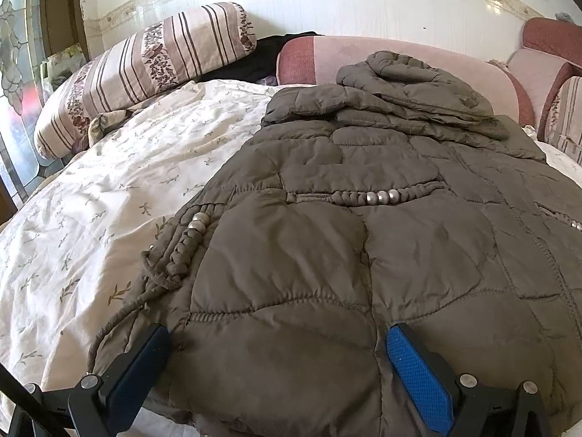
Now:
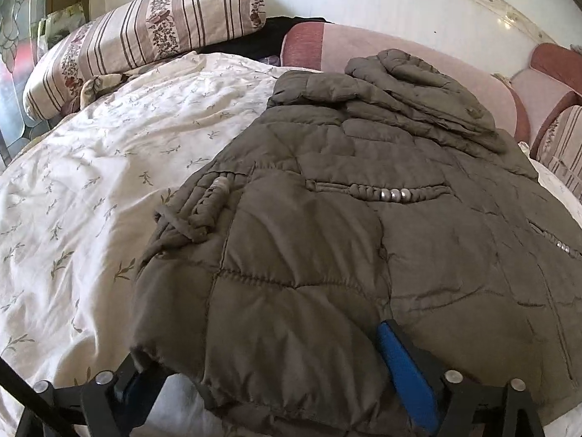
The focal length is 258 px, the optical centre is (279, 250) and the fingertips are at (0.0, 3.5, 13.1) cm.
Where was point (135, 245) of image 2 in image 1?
[128, 270]
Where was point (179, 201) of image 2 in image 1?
[163, 243]
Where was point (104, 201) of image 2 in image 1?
[106, 232]
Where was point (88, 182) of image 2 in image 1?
[95, 216]
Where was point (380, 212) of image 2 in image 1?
[365, 216]
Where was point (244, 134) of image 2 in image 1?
[232, 159]
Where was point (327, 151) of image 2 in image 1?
[312, 162]
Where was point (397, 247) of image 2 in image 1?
[379, 250]
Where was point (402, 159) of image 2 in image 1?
[392, 160]
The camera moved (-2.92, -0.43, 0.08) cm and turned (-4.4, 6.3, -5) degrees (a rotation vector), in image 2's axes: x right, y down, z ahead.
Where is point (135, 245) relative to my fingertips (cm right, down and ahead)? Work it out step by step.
Same point in image 1: (128, 270)
Lens distortion: too large to triangulate
Depth ≈ 14.4 cm
Right of the camera ≈ -9.1 cm
Down from the camera ≈ -0.3 cm
From the fingertips = (right, down, depth) - fingertips = (-9.1, -0.3, 14.4) - (0.0, 3.5, 13.1) = (-9.1, -3.8, 1.3) cm
Between the fingers? no
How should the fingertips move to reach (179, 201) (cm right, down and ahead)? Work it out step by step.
Same point in image 1: (163, 243)
Lens distortion: small
Without the rotation = (163, 243) rotated by (4.4, -6.3, 5) degrees = (128, 210)
Disparity in x = 128 - 179 = -51 px
Pixels from centre = 128 - 279 = -151 px
Depth = (focal length × move right - pixels from centre × move ahead) / disparity = (258 × (-2.92) - (-151) × 0.08) / (-51) = (-753.36 - (-12.08)) / (-51) = -741.28 / (-51) = 14.5 cm
Right of the camera ≈ -6.0 cm
Down from the camera ≈ -2.9 cm
From the fingertips = (right, down, depth) - fingertips = (-6.0, -2.9, 14.5) - (0.0, 3.5, 13.1) = (-6.0, -6.4, 1.4) cm
Between the fingers? no
